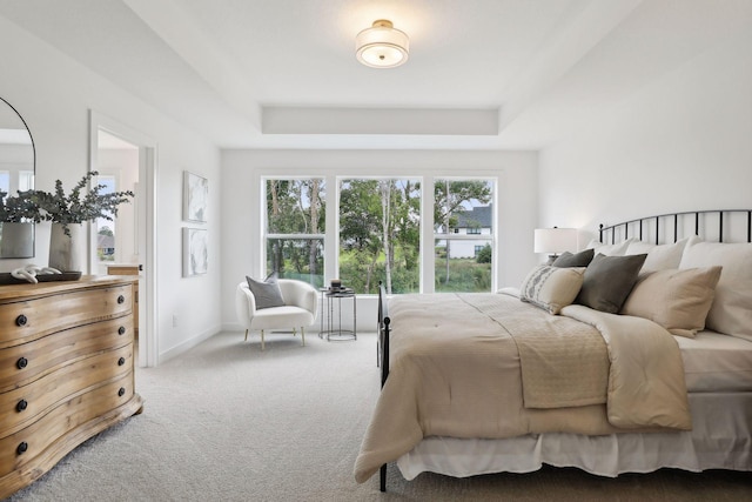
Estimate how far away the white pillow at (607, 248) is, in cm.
314.3
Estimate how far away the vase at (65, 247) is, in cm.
244.1
